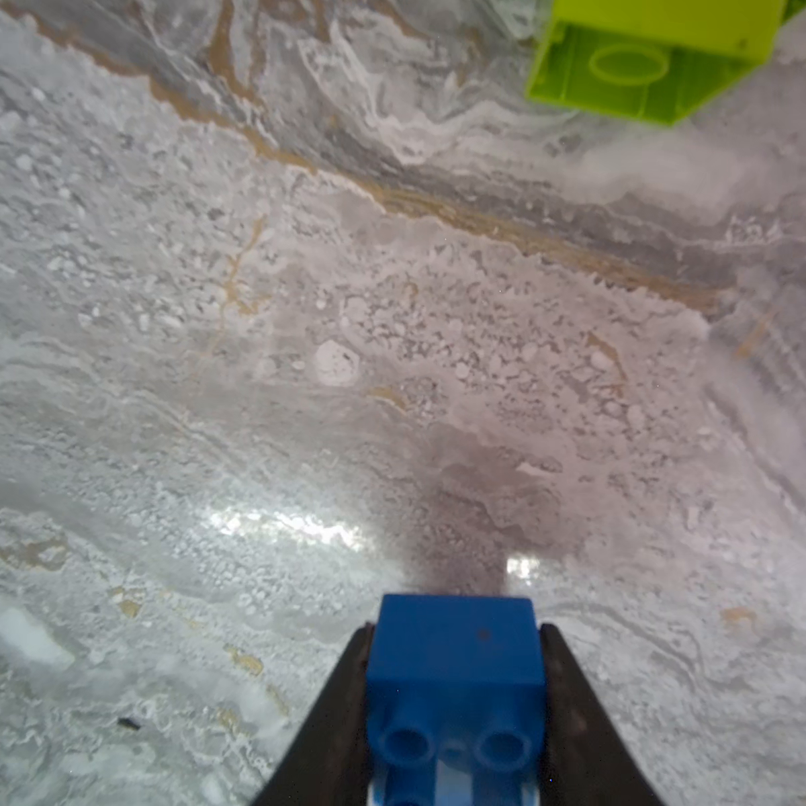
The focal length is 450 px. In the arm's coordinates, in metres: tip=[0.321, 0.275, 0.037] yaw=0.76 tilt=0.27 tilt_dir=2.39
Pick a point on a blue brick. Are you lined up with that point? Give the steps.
Blue brick: at (455, 659)
Going straight down, the gripper lands at: (452, 652)
Gap right in the image ≈ 0.000 m
Gap up in the image ≈ 0.011 m
Image right, in the arm's axes = (cos(yaw), sin(yaw)) = (cos(0.76), sin(0.76)) = (0.725, 0.689)
Image up, in the arm's axes = (-sin(yaw), cos(yaw)) = (-0.689, 0.725)
Move = gap right * image right + gap up * image up = 0.000 * (0.725, 0.689) + 0.011 * (-0.689, 0.725) = (-0.008, 0.008) m
New position = tip + move = (0.321, 0.275) + (-0.008, 0.008) = (0.313, 0.283) m
Length of the move = sqrt((-0.008)^2 + 0.008^2) = 0.011 m
Lined up (within 0.02 m)? 0.011 < 0.02, so yes
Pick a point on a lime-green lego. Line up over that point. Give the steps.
Lime-green lego: at (639, 60)
Going straight down, the gripper lands at: (452, 652)
Gap right in the image ≈ 0.031 m
Gap up in the image ≈ 0.106 m
Image right, in the arm's axes = (cos(yaw), sin(yaw)) = (cos(0.76), sin(0.76)) = (0.725, 0.689)
Image up, in the arm's axes = (-sin(yaw), cos(yaw)) = (-0.689, 0.725)
Move = gap right * image right + gap up * image up = 0.031 * (0.725, 0.689) + 0.106 * (-0.689, 0.725) = (-0.051, 0.098) m
New position = tip + move = (0.321, 0.275) + (-0.051, 0.098) = (0.270, 0.373) m
Length of the move = sqrt((-0.051)^2 + 0.098^2) = 0.110 m
Lined up already (within 0.02 m)? 0.110 >= 0.02, so no
